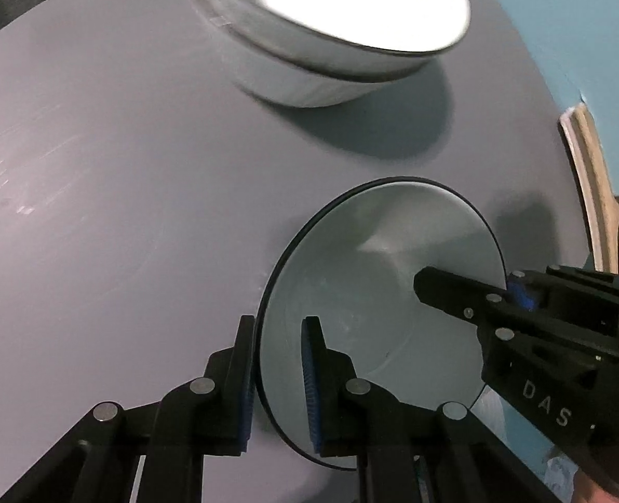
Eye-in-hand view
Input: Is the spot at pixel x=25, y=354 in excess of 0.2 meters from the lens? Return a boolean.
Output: false
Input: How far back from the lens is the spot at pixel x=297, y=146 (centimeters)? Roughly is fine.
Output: Looks like 15 centimeters.
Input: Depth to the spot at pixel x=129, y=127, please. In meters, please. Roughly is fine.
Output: It's 0.12 meters away.
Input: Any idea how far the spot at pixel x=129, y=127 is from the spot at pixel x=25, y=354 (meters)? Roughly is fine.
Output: My estimate is 0.13 meters.
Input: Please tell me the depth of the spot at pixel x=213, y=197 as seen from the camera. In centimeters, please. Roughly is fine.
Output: The camera is 14 centimeters from the spot at pixel x=213, y=197.
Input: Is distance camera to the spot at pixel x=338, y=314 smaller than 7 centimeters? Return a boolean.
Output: false
